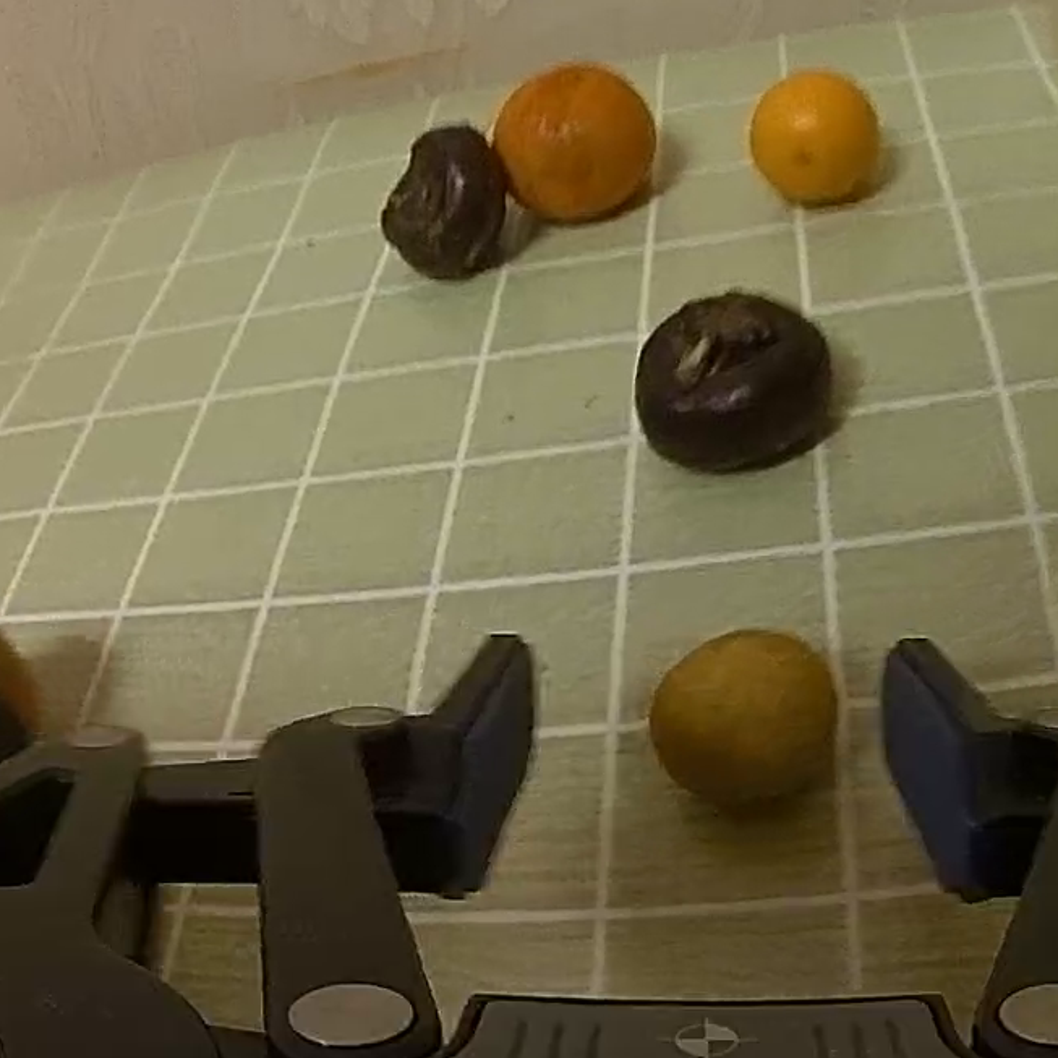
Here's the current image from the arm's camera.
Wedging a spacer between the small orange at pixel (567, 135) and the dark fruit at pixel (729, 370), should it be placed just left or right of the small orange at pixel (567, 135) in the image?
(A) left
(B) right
(B)
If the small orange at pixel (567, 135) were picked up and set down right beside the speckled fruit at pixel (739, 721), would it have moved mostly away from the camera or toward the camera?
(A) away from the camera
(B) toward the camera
(B)
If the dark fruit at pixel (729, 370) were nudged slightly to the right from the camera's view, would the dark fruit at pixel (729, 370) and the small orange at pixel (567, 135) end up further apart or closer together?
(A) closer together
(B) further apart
(B)
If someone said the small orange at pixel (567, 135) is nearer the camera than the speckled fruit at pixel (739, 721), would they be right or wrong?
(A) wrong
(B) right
(A)
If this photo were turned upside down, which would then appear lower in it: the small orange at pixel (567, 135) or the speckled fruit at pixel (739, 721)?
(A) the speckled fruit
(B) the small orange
(B)
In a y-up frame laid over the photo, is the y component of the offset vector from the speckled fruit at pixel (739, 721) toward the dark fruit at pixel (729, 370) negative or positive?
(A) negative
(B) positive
(B)
